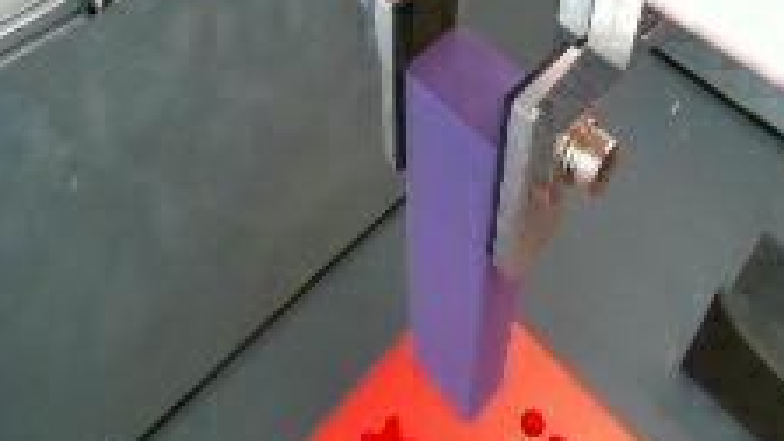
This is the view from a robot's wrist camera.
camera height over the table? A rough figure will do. 37 cm
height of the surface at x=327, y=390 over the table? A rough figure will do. 0 cm
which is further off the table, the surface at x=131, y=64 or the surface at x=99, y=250 the surface at x=131, y=64
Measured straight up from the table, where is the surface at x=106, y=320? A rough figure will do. 5 cm
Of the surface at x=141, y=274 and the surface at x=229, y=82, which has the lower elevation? the surface at x=141, y=274
